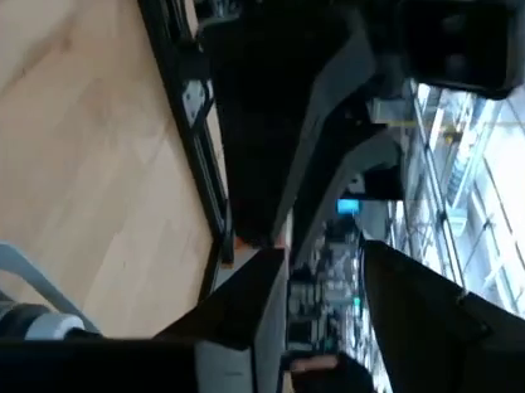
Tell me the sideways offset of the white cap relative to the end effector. left: 12.3 cm
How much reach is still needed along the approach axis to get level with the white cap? 6.2 cm
